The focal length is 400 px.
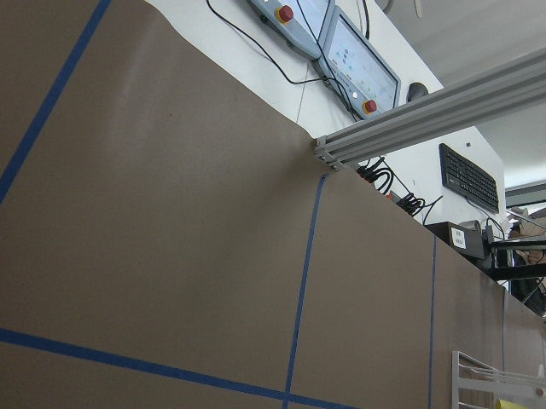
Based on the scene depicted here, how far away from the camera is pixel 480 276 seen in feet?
3.472

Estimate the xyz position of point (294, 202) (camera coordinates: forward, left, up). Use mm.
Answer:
(614, -33, 7)

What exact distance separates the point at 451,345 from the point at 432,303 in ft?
0.373

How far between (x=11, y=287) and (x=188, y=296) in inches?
6.95

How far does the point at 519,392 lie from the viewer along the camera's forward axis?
747 mm

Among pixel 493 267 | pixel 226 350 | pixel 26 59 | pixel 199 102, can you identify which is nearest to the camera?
pixel 26 59

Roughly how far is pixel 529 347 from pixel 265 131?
114.9 centimetres

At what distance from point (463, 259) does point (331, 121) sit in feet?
1.613

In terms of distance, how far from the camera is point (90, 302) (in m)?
0.387

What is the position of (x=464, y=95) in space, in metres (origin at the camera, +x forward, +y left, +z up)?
(0.489, -0.236, 0.137)

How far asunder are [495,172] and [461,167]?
388mm

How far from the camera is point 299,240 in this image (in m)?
0.606

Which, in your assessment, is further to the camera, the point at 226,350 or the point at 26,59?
the point at 226,350

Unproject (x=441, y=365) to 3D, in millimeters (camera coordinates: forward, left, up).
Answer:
(827, -351, -331)

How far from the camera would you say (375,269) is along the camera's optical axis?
2.396 ft

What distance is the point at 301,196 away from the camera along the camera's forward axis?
62.8cm

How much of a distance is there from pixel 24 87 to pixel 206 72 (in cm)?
22.9

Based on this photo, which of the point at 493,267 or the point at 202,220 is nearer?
the point at 202,220

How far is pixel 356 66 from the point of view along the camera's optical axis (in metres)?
0.974

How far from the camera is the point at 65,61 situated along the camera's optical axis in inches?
16.33

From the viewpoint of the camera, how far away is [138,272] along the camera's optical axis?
42.6 cm

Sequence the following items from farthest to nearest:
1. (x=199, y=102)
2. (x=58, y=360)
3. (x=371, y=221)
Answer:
(x=371, y=221) → (x=199, y=102) → (x=58, y=360)

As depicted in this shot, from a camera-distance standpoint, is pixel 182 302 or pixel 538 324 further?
pixel 538 324
